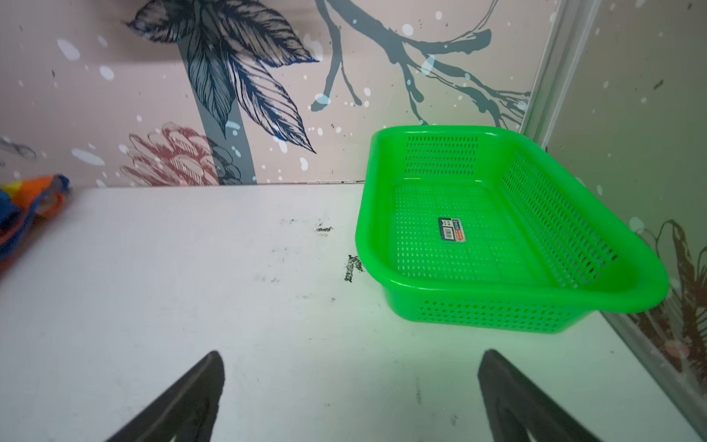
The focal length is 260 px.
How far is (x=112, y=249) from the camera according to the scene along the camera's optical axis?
0.40 meters

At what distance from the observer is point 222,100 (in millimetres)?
507

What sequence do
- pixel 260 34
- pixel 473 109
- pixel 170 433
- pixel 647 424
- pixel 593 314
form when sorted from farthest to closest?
1. pixel 473 109
2. pixel 260 34
3. pixel 593 314
4. pixel 647 424
5. pixel 170 433

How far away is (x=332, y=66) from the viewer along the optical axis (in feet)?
1.54

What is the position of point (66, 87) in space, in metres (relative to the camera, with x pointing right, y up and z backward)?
(-0.556, 0.242, -0.494)

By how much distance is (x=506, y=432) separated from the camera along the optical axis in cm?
8.2

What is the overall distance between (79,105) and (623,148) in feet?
3.05

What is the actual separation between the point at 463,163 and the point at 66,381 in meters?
0.61

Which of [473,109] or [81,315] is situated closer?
[81,315]

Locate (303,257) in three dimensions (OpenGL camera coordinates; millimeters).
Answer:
(-72, -50, -379)

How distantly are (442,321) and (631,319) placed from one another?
0.27m

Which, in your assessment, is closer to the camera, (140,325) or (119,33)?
(140,325)

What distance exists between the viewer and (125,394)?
0.25 metres

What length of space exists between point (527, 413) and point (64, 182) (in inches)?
29.22

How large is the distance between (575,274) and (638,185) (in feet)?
0.49

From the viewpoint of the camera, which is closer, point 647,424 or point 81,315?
point 647,424

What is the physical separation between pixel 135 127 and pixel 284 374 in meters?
0.58

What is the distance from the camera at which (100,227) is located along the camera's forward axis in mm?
448

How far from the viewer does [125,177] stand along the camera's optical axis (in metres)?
0.59

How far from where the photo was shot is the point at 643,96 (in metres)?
0.31

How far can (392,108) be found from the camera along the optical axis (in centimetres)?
50.5

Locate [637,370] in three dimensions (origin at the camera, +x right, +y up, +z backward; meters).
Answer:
(0.270, -0.133, -0.249)

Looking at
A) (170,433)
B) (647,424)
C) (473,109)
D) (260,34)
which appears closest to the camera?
(170,433)
